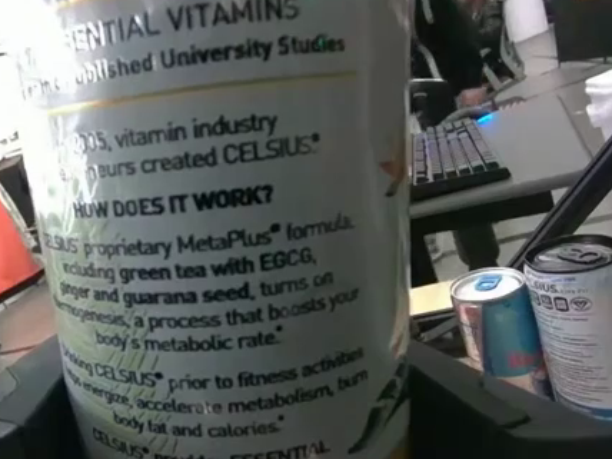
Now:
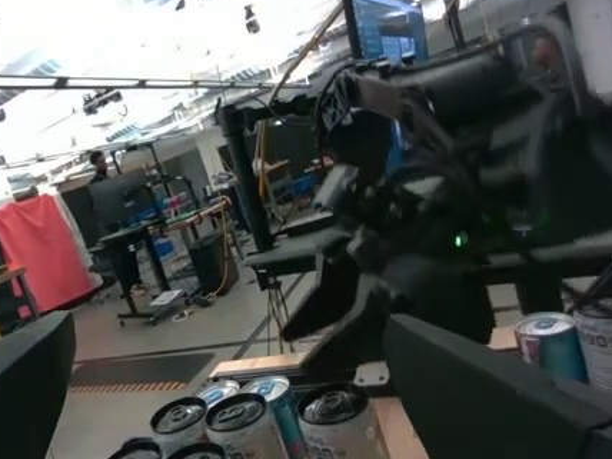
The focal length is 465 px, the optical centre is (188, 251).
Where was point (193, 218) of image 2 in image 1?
hidden
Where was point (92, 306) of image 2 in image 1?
[39, 288]
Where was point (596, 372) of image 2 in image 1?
[555, 344]
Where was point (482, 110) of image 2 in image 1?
out of view
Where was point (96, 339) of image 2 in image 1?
[45, 323]
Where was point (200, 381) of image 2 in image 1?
hidden
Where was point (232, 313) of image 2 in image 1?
hidden
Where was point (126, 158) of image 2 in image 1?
hidden
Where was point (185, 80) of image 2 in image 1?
hidden
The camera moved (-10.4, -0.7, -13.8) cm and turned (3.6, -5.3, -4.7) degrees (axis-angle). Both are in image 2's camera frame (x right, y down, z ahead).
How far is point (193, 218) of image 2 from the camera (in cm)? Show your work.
In image 1: hidden, so can't triangulate
Depth by eye ~ 482.4 cm
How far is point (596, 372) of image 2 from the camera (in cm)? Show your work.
In image 1: (555, 344)
Lens distortion: too large to triangulate
Depth by eye ~ 42.7 cm
